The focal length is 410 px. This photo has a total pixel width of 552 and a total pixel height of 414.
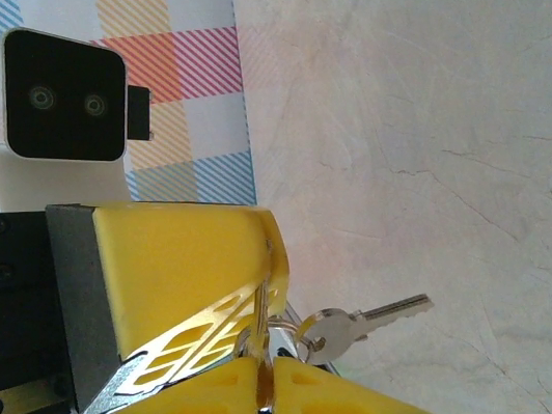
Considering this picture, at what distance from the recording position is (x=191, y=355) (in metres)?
0.104

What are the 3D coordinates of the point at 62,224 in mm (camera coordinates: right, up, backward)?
(-58, -5, -108)

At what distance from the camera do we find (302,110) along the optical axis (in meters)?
0.361

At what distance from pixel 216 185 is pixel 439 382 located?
45.1 centimetres

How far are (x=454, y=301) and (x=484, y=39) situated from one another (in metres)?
0.126

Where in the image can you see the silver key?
(371,315)

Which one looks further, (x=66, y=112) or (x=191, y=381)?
(x=66, y=112)

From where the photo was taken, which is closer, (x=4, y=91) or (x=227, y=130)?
(x=4, y=91)

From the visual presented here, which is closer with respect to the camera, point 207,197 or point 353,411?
point 353,411

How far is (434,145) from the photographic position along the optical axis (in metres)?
0.209

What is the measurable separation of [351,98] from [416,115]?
0.070 meters

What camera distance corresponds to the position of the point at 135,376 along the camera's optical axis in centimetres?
9.5

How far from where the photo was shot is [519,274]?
173 millimetres

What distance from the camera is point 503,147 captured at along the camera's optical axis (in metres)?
0.170

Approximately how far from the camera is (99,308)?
0.301 feet

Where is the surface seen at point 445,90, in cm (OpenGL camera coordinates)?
(7.9, 5.4, -19.4)

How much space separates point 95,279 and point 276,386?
0.048 metres

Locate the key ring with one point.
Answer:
(287, 339)

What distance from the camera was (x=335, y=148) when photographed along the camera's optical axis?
12.40 inches
